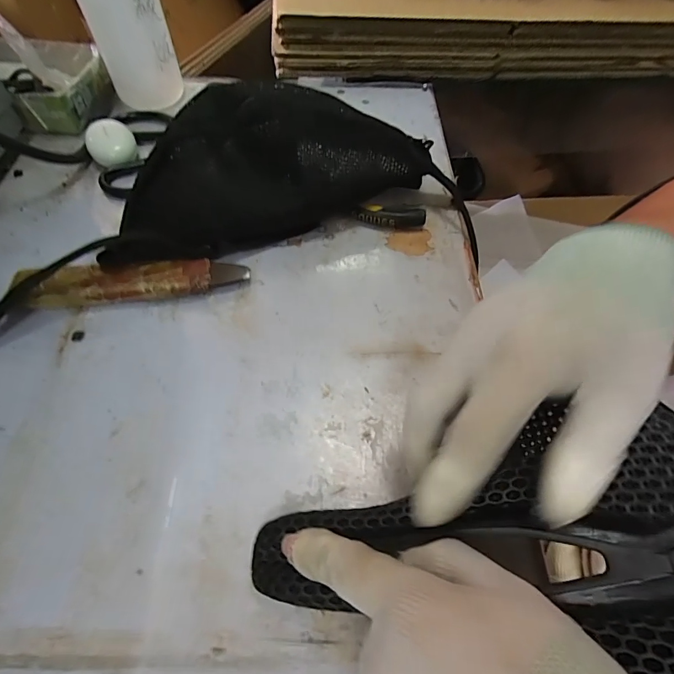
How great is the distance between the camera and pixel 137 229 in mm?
327

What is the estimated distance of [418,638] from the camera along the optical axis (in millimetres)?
133

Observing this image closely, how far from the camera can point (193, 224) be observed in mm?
357

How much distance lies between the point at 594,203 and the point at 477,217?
0.797ft

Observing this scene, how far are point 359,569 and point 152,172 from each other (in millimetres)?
341

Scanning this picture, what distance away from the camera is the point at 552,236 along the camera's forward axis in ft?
2.883

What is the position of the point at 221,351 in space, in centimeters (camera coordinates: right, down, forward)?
(-9.0, 1.1, 30.5)

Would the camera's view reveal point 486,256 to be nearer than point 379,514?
No

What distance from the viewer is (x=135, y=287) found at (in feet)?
1.031

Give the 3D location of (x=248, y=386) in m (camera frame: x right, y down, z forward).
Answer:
(-0.065, 0.036, 0.288)

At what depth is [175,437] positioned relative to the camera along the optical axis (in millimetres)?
267

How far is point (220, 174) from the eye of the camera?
1.143 ft

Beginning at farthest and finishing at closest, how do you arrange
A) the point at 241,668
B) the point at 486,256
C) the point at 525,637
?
the point at 486,256, the point at 241,668, the point at 525,637

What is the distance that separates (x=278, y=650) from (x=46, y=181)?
1.535 ft

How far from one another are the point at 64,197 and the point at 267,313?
25.4 cm

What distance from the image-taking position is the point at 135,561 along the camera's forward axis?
0.227m

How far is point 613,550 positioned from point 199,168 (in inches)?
15.15

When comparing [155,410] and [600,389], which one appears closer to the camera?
[600,389]

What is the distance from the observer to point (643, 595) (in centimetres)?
17.4

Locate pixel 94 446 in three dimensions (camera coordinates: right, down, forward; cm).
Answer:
(-16.2, 7.3, 26.2)

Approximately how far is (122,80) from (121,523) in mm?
478

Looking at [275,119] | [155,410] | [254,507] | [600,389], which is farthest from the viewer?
[275,119]

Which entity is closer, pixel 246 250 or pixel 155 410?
pixel 155 410
